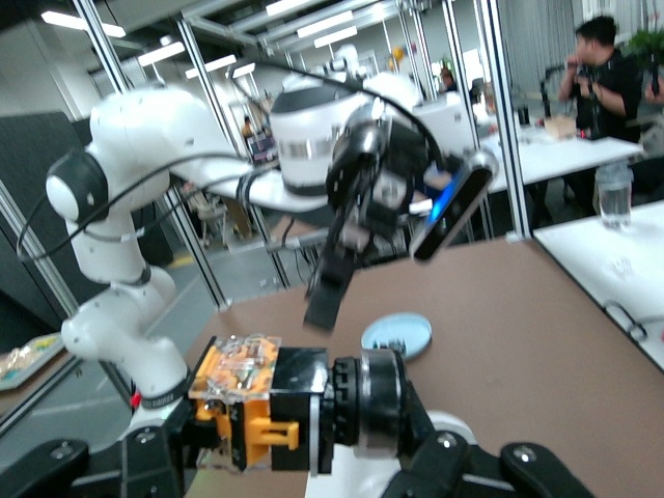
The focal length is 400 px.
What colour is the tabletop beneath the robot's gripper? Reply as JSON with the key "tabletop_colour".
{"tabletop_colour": "brown"}
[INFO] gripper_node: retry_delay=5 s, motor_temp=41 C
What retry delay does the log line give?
5 s
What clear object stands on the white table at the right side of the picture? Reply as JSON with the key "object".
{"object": "a clear container of water"}
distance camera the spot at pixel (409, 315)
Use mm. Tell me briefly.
Roughly 1120 millimetres from the viewpoint.
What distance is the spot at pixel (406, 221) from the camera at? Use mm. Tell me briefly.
331 millimetres or so.
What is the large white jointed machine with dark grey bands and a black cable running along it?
It is a robot arm.
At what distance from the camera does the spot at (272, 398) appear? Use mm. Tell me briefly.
113 millimetres or so.
